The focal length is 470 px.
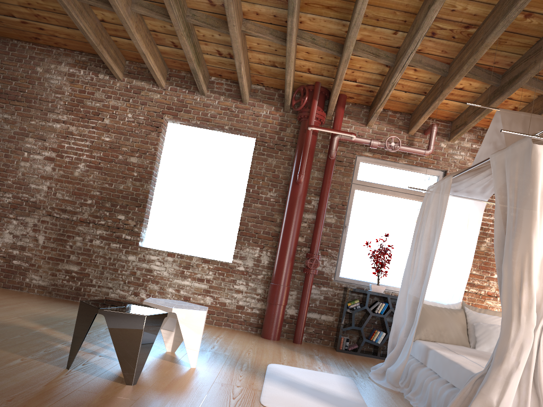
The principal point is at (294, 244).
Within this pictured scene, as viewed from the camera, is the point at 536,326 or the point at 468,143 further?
the point at 468,143

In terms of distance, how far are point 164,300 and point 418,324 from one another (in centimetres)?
255

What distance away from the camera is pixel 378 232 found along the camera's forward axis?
656cm

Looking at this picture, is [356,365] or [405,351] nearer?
[405,351]

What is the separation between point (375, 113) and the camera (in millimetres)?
6021

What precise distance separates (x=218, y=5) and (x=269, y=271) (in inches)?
129

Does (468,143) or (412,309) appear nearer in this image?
(412,309)

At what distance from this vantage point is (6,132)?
6386 millimetres

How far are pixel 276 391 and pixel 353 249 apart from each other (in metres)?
3.23

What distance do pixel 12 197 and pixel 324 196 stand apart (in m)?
4.23

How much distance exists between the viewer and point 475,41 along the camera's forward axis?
436 cm

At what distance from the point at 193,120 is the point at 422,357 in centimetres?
433

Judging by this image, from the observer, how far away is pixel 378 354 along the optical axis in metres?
6.10

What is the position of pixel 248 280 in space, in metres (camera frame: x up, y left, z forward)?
(-0.49, 0.63, 6.39)

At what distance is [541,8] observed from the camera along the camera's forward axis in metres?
3.94

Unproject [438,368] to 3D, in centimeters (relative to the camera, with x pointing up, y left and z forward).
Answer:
(-106, -123, 398)

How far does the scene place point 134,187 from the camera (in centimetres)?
640

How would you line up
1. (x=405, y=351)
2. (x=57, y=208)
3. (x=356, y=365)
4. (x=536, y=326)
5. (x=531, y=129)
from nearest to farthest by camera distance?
(x=536, y=326) < (x=531, y=129) < (x=405, y=351) < (x=356, y=365) < (x=57, y=208)

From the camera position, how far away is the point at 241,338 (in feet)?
18.9

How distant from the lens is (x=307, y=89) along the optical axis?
6062 mm

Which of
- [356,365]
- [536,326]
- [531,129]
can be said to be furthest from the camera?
[356,365]

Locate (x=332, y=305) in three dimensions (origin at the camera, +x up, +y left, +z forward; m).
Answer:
(-0.84, -0.52, 6.41)

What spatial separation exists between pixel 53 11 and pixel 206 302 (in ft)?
13.0
